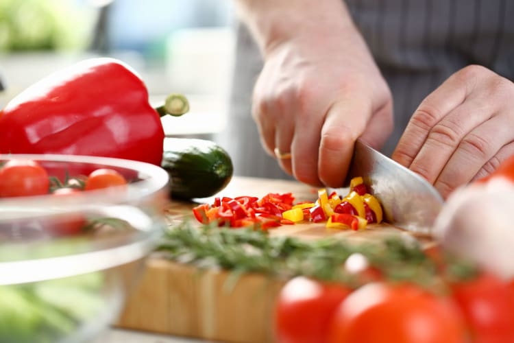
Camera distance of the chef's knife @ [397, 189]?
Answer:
Approx. 73.9 centimetres.
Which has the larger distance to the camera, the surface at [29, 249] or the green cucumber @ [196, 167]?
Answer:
The green cucumber @ [196, 167].
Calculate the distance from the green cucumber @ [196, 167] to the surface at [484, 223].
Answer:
Approx. 36.0 centimetres.
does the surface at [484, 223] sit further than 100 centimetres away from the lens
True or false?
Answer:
False.
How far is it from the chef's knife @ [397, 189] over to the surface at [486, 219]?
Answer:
Approx. 19.8 centimetres.
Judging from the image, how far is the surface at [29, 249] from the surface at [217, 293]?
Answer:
Approx. 11.6 centimetres.
